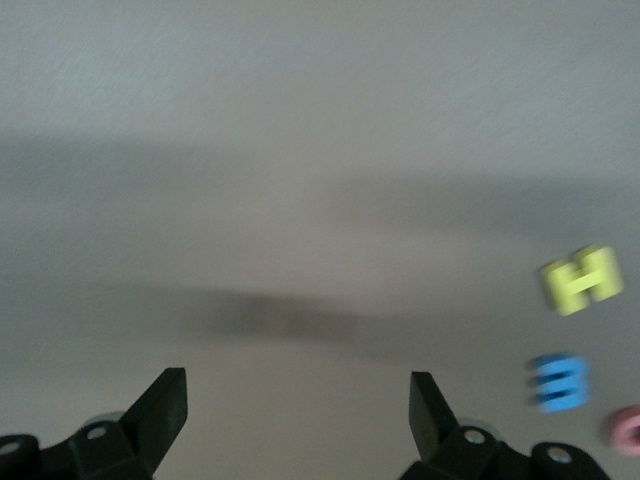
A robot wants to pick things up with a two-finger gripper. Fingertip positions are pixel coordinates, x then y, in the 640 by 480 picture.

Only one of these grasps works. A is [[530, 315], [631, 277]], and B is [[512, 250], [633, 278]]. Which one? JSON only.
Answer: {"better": "A", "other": "slips"}

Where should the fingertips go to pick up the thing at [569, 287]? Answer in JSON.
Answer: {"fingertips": [[555, 338], [587, 217]]}

